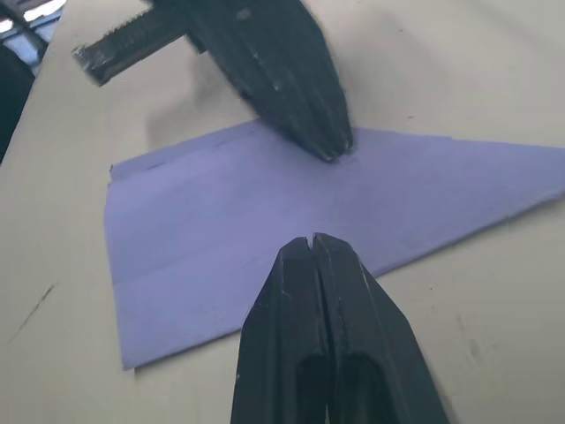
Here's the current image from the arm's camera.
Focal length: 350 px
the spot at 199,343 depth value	9.4 cm
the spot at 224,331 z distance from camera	9.4 cm
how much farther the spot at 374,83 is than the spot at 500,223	4.0 cm
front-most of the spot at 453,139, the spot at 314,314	The spot at 314,314
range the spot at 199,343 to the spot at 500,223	9.3 cm
